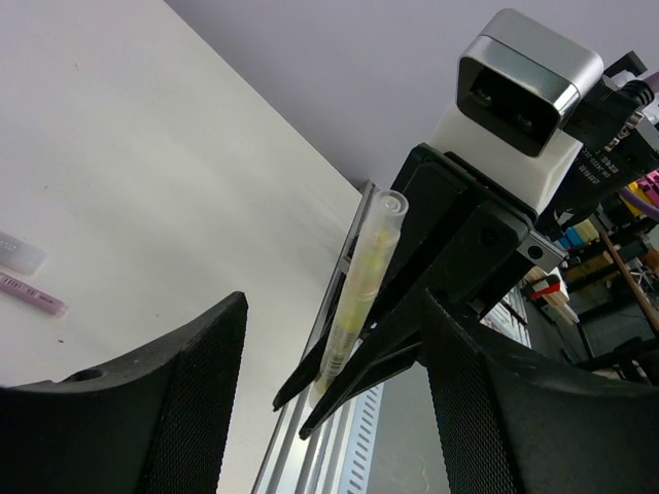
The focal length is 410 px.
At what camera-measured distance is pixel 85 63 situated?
0.490 metres

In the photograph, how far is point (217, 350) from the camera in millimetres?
112

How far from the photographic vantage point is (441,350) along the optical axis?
0.117 meters

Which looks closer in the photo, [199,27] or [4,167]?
[4,167]

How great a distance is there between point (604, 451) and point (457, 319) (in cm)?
6.1

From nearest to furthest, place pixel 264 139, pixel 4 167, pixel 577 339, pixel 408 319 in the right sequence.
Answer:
1. pixel 408 319
2. pixel 4 167
3. pixel 264 139
4. pixel 577 339

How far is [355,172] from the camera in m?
0.861

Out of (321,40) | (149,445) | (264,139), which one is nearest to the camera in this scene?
(149,445)

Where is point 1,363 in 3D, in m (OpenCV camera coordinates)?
(-0.238, 0.082, 0.285)

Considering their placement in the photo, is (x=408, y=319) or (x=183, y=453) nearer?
(x=183, y=453)

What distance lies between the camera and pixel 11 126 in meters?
0.382

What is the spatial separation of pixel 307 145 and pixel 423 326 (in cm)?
67.2

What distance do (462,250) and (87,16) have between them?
2.029ft

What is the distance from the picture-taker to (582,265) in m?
4.059

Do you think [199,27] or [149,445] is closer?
[149,445]

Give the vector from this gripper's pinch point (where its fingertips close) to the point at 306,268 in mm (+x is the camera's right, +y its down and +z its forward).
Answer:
(-40, 9, 429)

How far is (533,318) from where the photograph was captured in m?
3.745

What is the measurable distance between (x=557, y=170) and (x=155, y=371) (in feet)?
0.534

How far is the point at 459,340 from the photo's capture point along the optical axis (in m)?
0.098

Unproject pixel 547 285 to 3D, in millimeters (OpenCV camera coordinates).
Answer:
(609, 106, 1153)

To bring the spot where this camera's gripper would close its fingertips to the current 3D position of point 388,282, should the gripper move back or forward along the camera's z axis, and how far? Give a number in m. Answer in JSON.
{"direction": "forward", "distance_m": 0.030}

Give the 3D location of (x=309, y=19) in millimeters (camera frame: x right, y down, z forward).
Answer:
(-46, -409, 712)

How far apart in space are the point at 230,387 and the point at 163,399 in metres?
0.048

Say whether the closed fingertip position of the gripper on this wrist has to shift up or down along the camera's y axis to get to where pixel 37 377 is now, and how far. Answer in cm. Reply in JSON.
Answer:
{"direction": "down", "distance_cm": 7.7}

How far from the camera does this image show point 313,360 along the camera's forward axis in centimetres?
18.0

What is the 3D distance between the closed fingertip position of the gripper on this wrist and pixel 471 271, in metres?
0.060

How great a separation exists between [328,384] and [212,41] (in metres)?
0.783
